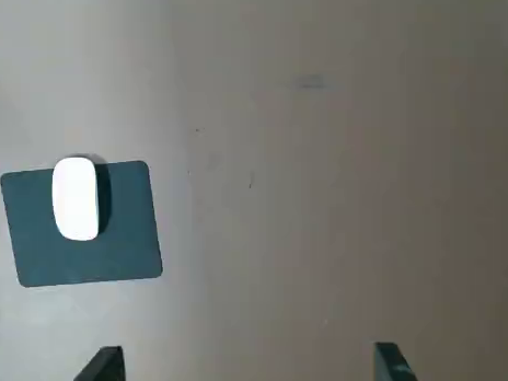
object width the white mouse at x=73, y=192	59 mm
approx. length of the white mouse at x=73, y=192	111 mm
